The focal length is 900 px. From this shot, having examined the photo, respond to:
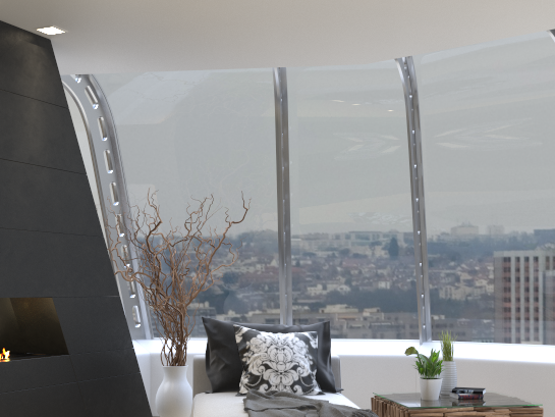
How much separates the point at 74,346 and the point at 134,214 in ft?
7.83

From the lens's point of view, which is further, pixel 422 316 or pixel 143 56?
pixel 422 316

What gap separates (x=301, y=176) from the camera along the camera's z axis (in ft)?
26.9

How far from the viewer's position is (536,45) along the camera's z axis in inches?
278

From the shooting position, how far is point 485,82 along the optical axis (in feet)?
24.6

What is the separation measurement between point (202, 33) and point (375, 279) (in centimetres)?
325

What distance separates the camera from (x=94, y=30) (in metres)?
5.95

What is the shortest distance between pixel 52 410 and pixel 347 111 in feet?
12.1

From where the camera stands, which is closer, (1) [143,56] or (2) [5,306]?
(2) [5,306]

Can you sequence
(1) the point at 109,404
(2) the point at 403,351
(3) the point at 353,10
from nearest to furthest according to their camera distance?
1. (3) the point at 353,10
2. (1) the point at 109,404
3. (2) the point at 403,351

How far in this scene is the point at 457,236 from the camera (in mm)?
7997

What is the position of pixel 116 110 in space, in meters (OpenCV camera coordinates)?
(-1.46, -0.88, 8.22)

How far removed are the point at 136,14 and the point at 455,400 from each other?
134 inches

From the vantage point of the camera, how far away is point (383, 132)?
8.06 metres

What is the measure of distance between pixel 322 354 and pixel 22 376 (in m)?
2.26

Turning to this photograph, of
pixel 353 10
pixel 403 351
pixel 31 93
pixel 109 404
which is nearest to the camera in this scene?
pixel 353 10

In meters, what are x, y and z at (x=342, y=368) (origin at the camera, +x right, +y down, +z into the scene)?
(0.58, 1.42, 7.94)

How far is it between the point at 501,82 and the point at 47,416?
14.4 ft

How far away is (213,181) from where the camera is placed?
8296 millimetres

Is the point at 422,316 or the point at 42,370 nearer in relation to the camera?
the point at 42,370

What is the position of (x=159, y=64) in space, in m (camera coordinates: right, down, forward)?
(-0.89, -1.08, 6.87)

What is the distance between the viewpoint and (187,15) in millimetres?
5663

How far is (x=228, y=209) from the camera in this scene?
8.34 m
